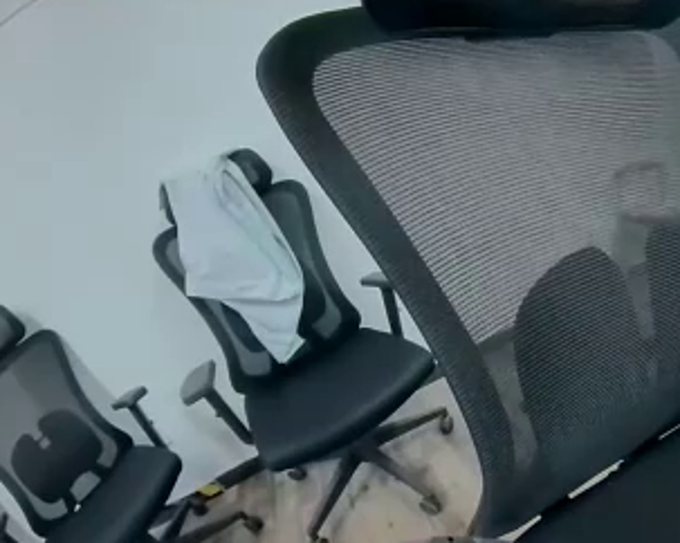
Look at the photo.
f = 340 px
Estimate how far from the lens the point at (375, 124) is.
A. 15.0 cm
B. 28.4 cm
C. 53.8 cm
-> B. 28.4 cm
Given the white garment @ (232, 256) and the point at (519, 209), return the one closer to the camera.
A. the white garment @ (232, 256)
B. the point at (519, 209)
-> B. the point at (519, 209)
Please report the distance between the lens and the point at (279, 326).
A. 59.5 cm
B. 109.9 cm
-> B. 109.9 cm
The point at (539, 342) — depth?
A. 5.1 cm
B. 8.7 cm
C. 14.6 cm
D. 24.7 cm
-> D. 24.7 cm
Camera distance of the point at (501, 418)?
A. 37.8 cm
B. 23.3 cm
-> B. 23.3 cm
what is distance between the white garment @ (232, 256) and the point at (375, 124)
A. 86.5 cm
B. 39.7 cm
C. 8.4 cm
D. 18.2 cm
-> A. 86.5 cm
